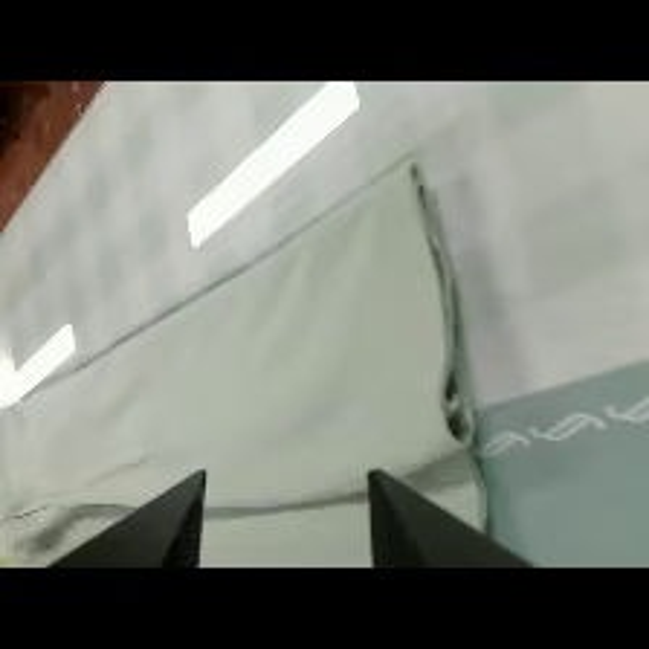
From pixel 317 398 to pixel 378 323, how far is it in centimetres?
6.6

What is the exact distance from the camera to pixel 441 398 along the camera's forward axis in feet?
1.117

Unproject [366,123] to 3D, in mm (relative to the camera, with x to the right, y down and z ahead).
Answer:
(47, -132, 370)

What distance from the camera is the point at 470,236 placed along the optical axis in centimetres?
32.6

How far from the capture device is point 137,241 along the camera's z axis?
55.5 centimetres

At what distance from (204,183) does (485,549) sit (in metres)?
0.396

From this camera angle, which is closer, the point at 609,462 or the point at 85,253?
the point at 609,462

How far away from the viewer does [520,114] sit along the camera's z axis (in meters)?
0.304

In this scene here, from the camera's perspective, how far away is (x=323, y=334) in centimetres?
40.4

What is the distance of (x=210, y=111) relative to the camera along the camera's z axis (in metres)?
0.476

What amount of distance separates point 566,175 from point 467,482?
150 millimetres

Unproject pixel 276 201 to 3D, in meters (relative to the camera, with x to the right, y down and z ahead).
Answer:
(-0.003, -0.103, 0.427)

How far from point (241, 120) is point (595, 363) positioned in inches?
11.19

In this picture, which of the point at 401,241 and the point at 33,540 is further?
the point at 33,540

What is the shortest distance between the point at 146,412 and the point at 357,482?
235 mm

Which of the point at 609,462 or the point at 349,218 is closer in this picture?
the point at 609,462

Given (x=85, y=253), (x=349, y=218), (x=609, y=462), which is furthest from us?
(x=85, y=253)

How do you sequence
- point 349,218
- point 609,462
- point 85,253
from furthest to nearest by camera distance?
point 85,253 > point 349,218 > point 609,462

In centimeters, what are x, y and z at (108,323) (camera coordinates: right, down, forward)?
(-15.6, -3.4, 60.0)

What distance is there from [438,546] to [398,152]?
0.865 feet

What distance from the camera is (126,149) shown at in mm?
565

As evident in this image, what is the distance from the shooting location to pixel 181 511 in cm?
16.0

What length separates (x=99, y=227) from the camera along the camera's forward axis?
604mm
